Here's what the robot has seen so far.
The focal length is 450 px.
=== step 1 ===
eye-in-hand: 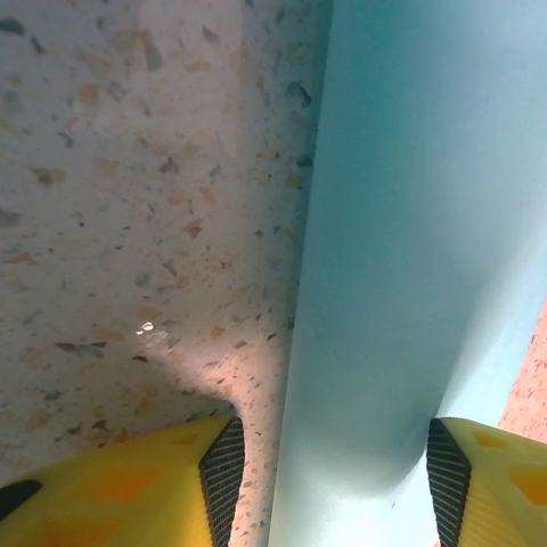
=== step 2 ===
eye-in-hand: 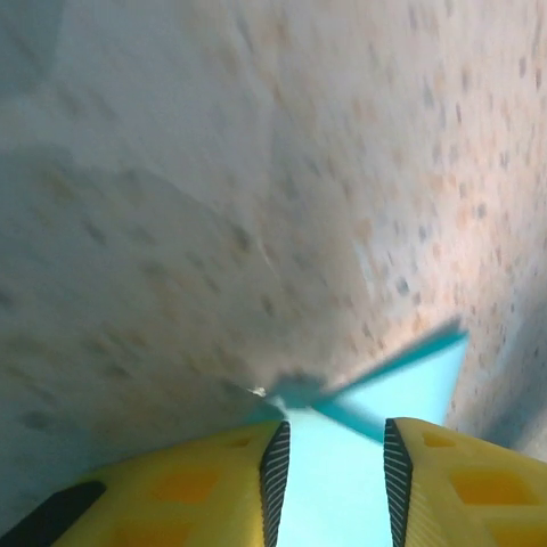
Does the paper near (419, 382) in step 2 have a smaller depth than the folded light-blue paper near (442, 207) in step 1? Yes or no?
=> no
